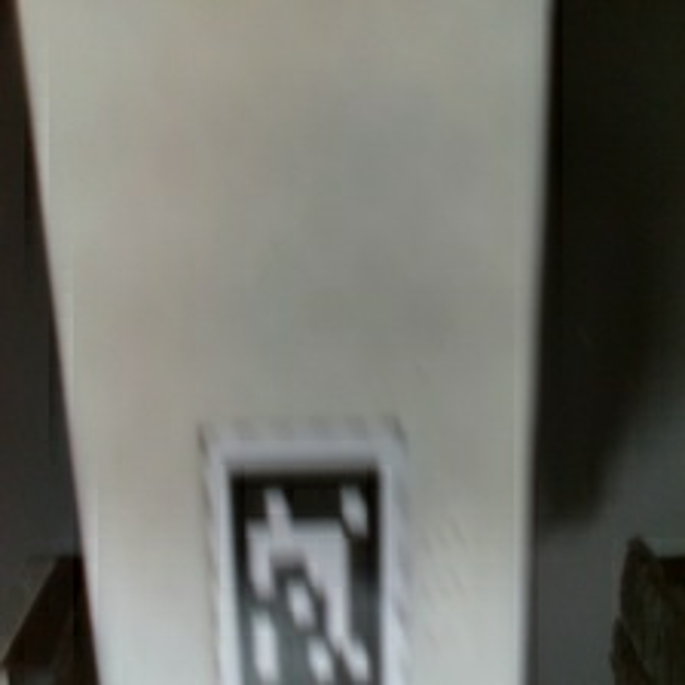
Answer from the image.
Question: the depth at the point at (588, 573)?
A) 20.0 centimeters B) 39.4 centimeters C) 10.1 centimeters D) 77.8 centimeters
Answer: C

Question: Could you estimate how far the point at (616, 53) is from the camera?
A) 18.0 centimeters B) 82.3 centimeters C) 8.4 centimeters D) 38.5 centimeters
Answer: C

Question: What's the range from the camera to the point at (665, 224)?
A) 14.5 centimeters B) 23.6 centimeters C) 8.9 centimeters
Answer: C

Question: Tell me the distance from the camera to the point at (25, 279).
A) 9.0 centimeters B) 6.0 centimeters C) 4.0 centimeters
Answer: A

Question: Does the point at (420, 282) lie farther from the camera than the point at (576, 524)?
A) No B) Yes
Answer: A

Question: What's the straight distance from the point at (576, 524) over to the point at (616, 53)?
A) 8.4 centimeters B) 3.2 centimeters C) 5.2 centimeters
Answer: C

Question: Quick one: depth of the point at (646, 356)?
A) 20.3 centimeters B) 9.3 centimeters
Answer: B

